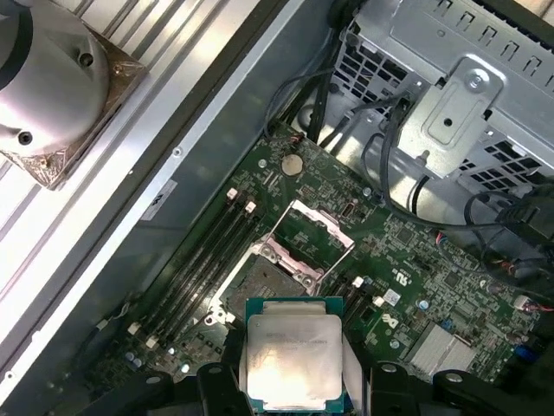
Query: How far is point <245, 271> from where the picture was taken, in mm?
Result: 314 mm
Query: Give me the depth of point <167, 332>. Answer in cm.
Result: 31.2 cm
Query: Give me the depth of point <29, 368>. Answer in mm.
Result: 171 mm
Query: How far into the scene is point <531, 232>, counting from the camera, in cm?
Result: 24.7 cm
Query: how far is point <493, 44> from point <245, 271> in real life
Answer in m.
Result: 0.262 m
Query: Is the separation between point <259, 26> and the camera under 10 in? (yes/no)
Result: yes
